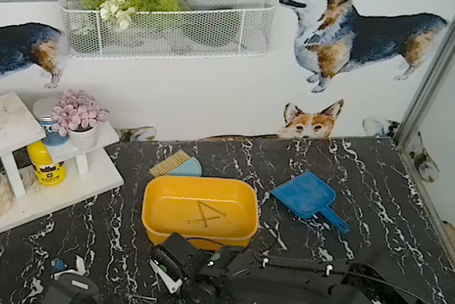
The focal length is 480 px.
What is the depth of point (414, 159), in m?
1.255
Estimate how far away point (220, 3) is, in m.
0.958
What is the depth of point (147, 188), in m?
1.064
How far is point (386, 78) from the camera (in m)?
1.137
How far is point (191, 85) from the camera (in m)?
1.146
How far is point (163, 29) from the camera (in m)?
0.882
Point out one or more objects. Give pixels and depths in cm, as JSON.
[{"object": "nails inside yellow box", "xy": [221, 212], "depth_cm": 110.1}, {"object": "white tiered display shelf", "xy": [15, 176], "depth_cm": 106.0}, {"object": "yellow plastic storage box", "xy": [217, 212], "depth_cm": 110.0}, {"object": "yellow bottle with blue cap", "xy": [49, 173], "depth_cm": 109.5}, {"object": "blue plastic dustpan", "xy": [308, 196], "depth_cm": 113.4}, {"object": "pink flowers in white pot", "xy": [77, 116], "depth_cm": 92.9}]
